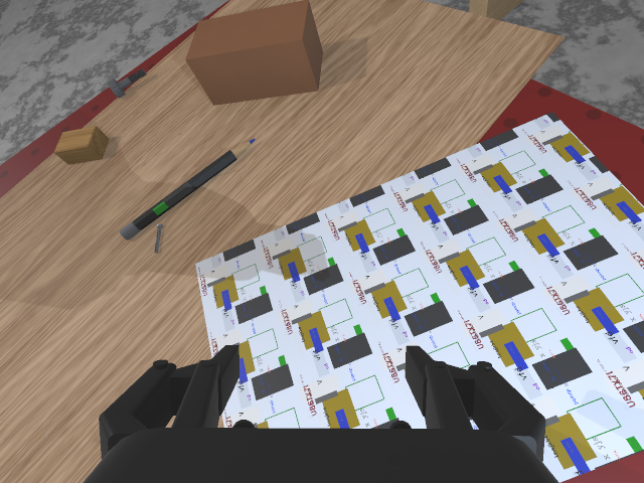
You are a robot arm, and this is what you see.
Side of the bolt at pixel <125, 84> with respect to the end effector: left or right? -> left
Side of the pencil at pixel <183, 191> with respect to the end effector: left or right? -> left
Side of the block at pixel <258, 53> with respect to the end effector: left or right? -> left
